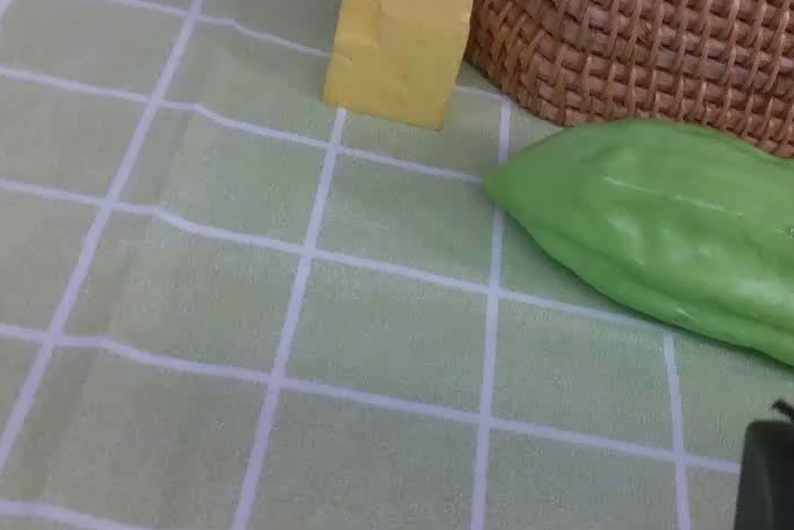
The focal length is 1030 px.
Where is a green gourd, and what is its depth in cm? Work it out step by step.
Pixel: (738, 248)
Endpoints: (703, 336), (768, 156)
Span in the image = sqrt((768 - 703)^2 + (336 - 156)^2) = 191 px
Physical span: about 4.7 cm
Distance = focal length * physical span / span in the image = 1030 * 4.7 / 191 = 25.3 cm
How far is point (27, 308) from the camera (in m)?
0.217
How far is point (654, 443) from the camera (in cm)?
24.1
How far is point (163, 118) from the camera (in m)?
0.265
